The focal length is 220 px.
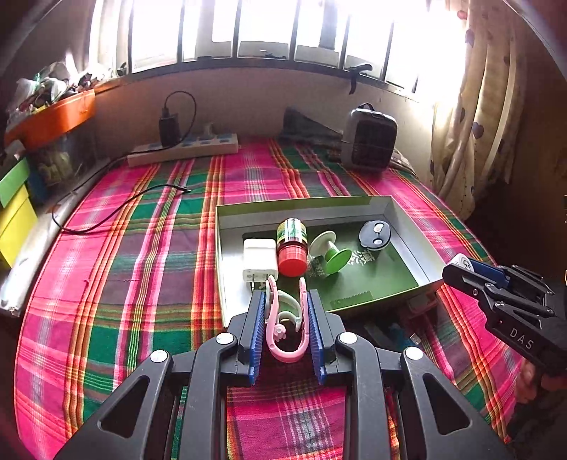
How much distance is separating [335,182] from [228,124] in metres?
0.319

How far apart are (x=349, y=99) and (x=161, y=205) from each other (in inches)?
21.09

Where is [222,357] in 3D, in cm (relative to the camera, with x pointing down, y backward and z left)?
(4.3, -6.9, 2.2)

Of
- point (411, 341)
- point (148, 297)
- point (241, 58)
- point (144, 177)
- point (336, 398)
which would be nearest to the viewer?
point (336, 398)

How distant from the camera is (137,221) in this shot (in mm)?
256

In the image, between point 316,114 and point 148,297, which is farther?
point 316,114

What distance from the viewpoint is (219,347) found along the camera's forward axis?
72mm

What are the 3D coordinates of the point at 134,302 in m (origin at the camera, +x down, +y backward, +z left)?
(0.061, -0.173, 0.147)

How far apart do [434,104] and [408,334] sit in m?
0.646

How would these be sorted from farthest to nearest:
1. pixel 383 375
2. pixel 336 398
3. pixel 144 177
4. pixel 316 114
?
1. pixel 316 114
2. pixel 144 177
3. pixel 336 398
4. pixel 383 375

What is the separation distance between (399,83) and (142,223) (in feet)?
2.501

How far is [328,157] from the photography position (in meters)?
0.470

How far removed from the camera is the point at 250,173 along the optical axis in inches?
14.23

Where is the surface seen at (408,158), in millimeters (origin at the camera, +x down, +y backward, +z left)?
(-285, -632, -435)

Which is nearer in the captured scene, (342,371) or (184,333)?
(342,371)

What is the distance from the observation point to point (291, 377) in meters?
0.146

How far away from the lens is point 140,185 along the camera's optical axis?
1.062 ft

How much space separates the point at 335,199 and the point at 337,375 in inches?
9.16

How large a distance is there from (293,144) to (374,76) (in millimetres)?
345

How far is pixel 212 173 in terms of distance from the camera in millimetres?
356

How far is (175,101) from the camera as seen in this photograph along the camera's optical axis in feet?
1.340

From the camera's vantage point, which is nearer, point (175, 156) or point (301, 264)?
point (301, 264)

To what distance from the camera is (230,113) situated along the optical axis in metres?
0.468
